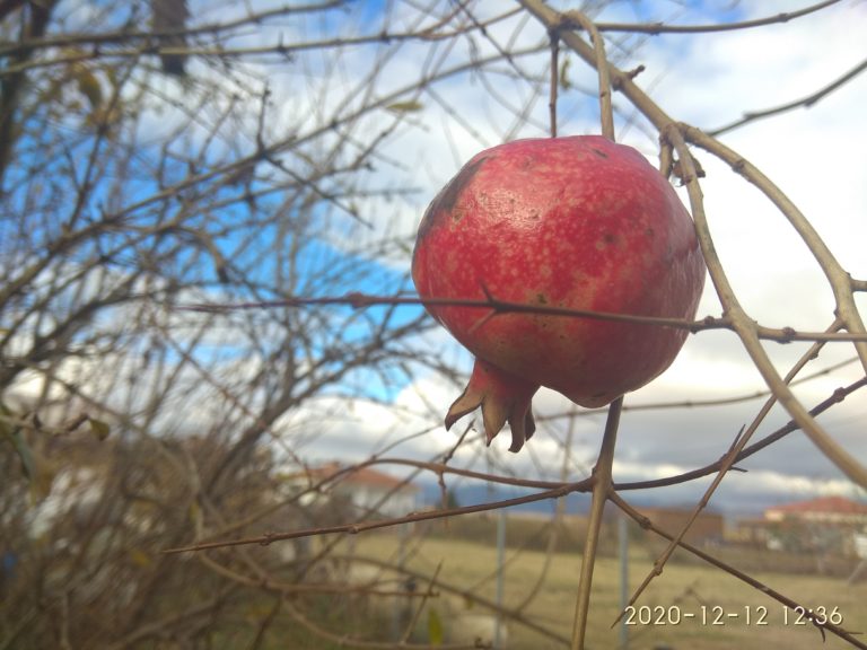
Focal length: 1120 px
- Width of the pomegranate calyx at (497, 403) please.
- 0.024 m.
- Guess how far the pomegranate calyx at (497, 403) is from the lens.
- 0.337 m.
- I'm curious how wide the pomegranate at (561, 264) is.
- 0.088 m.
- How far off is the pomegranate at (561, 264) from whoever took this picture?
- 0.297 m.
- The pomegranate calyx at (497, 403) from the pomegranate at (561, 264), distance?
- 0.058 m.
